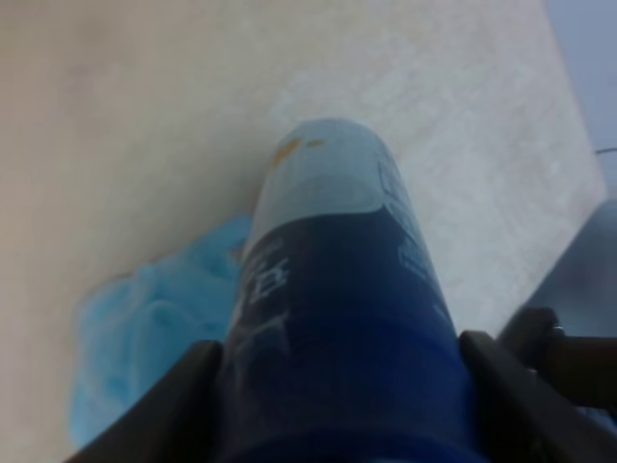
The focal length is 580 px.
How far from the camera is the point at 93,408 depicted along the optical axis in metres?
0.327

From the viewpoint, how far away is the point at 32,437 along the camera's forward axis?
34.5 cm

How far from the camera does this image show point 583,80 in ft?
2.302

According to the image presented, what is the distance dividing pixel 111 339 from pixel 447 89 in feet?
1.372

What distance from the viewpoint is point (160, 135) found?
408 mm

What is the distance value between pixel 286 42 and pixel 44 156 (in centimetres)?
21.5

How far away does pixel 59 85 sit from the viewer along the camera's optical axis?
37.2 centimetres

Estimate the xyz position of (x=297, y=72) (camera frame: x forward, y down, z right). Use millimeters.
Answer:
(483, -128, -8)

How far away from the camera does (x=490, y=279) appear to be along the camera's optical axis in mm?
617

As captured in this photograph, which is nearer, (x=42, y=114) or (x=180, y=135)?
(x=42, y=114)

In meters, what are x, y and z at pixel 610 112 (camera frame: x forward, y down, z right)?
(0.701, -0.137, 0.359)

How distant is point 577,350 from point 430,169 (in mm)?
224

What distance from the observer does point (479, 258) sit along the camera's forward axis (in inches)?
23.98

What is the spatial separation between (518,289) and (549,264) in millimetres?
71

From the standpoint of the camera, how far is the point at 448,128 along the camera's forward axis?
595 mm

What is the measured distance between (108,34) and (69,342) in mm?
202

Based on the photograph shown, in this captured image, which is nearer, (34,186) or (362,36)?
(34,186)

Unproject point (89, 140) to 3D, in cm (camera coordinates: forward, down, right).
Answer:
(38.0, -5.7, -14.0)

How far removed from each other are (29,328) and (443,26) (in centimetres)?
47.8

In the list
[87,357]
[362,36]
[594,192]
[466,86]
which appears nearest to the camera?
[87,357]

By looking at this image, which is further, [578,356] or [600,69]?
[600,69]

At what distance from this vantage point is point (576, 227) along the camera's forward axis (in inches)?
28.87

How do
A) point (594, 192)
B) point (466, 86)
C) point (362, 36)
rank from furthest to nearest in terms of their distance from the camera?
point (594, 192) → point (466, 86) → point (362, 36)
